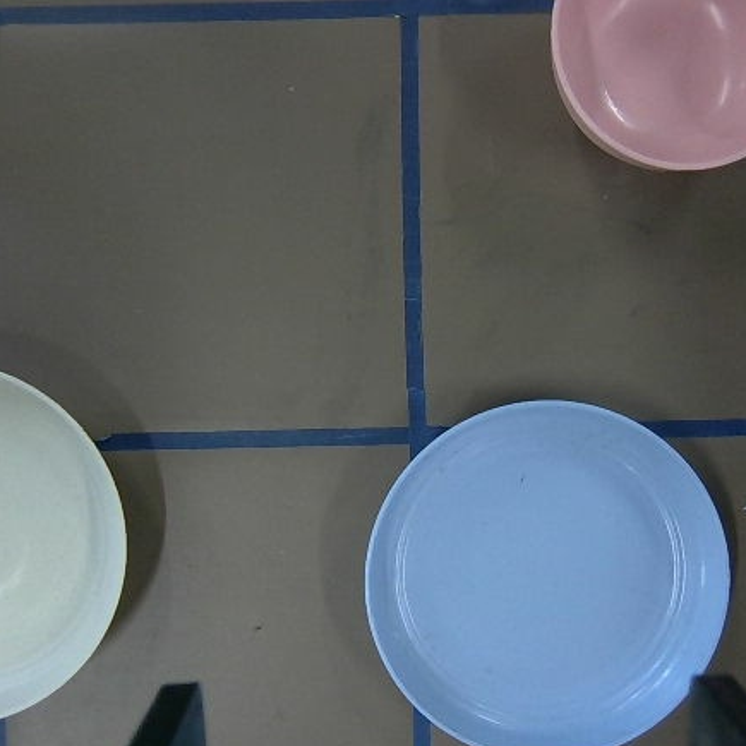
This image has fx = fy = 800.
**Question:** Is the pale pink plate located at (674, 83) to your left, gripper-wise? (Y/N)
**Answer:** N

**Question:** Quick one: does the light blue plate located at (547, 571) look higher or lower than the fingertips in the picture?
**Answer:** higher

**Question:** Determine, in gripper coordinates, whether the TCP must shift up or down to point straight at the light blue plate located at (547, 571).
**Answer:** down

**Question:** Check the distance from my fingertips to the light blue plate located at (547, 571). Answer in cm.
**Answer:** 31.1

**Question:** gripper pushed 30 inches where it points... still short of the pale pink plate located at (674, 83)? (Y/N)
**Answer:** N

